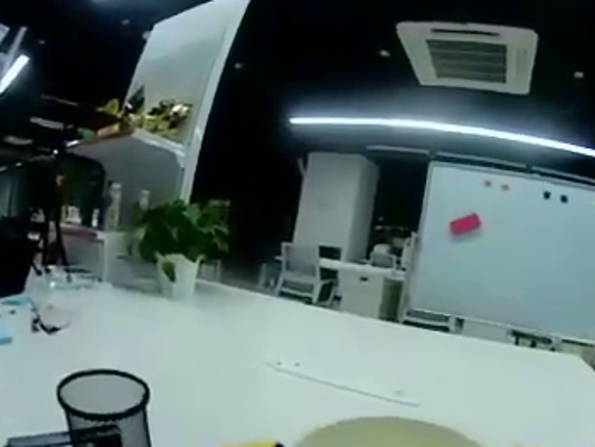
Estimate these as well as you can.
Quick one: the whiteboard at column 520, row 246 or the spot at column 507, row 87, which is farther out from the camera?
=> The spot at column 507, row 87.
In this picture, how far from the camera is the spot at column 496, row 115?
=> The camera is 10.8 ft from the spot at column 496, row 115.
Which is at less depth: the spot at column 290, row 326 or the spot at column 416, row 147?
=> Looks like the spot at column 290, row 326.
Work out how far the spot at column 514, row 258 is from the camera's viewpoint.
=> About 3.7 ft from the camera.
The whiteboard at column 520, row 246 and the spot at column 416, row 147: distance?
=> It's about 14.8 ft.
Can you tell me whether the spot at column 280, row 142 or the spot at column 491, row 314 is closer to the camera?
=> The spot at column 491, row 314 sits closer.
How far apart, point to point, are the spot at column 514, row 258 and the spot at column 491, row 314?
=> ~0.8 ft
Kindly provide the distance between the spot at column 507, row 87 and the spot at column 290, row 326.
=> Around 8.8 ft.
